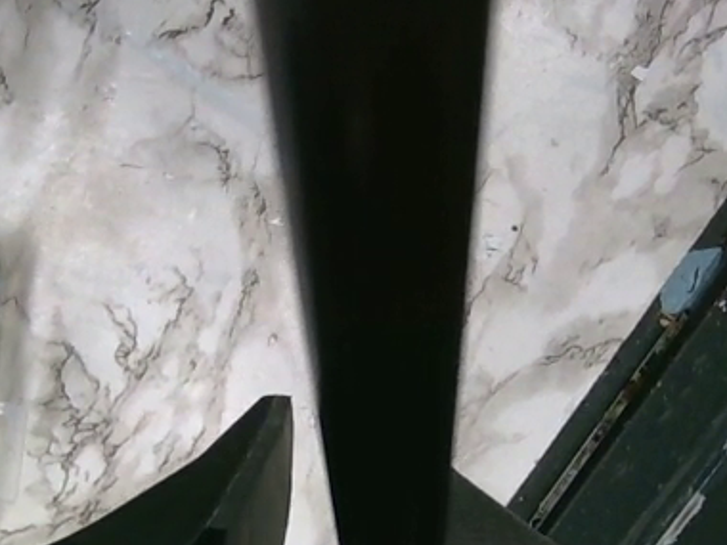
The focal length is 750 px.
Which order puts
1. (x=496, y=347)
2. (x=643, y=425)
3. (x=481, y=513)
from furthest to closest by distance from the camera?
1. (x=643, y=425)
2. (x=496, y=347)
3. (x=481, y=513)

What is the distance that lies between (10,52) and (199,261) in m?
0.102

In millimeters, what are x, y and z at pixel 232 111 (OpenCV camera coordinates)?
(-51, -62, 296)

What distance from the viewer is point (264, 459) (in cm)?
11.3

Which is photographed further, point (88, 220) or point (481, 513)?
point (88, 220)

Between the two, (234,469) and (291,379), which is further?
(291,379)

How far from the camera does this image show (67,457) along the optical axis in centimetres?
32.2

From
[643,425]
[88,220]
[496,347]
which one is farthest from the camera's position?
[643,425]

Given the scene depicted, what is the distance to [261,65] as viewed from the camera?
293 mm

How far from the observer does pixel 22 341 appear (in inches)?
11.97

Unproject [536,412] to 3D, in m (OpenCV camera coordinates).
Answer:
(0.085, 0.068, 0.362)

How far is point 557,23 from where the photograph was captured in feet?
1.020

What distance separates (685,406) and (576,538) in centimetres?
9.0

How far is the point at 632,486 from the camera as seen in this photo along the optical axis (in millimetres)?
386

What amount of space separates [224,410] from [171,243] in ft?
0.257

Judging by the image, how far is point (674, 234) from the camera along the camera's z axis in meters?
0.349

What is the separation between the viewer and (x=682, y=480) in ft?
1.279

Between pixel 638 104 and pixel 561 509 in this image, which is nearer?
pixel 638 104

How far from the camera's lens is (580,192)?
334mm

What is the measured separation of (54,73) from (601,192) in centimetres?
22.9

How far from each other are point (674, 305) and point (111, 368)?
10.34 inches

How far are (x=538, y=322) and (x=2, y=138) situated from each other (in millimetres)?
237

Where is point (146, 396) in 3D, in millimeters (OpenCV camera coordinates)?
(-94, 54, 321)
